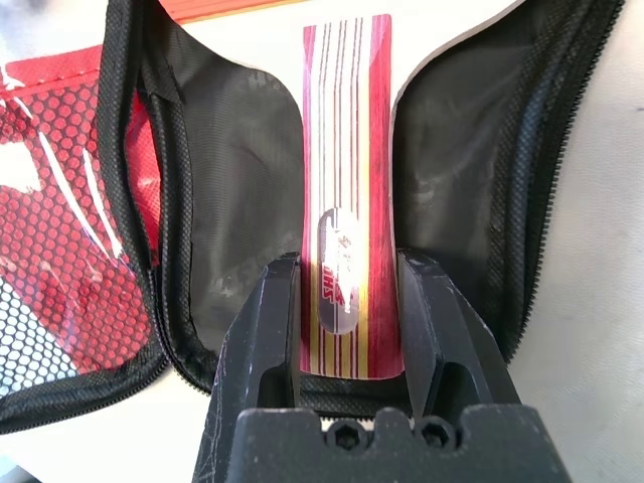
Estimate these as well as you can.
### What's the range from the camera to the point at (x=394, y=193)? Measure in centimeters.
Around 13 centimetres.

### What's the range from the camera to the point at (x=128, y=377)? Measure in centimeters.
Around 17 centimetres.

### What's the range from the camera to the point at (x=638, y=309)? Measure in centimeters.
Around 12 centimetres.

### What's the range from the camera to the point at (x=368, y=338)? Measure in centimeters.
Around 11 centimetres.

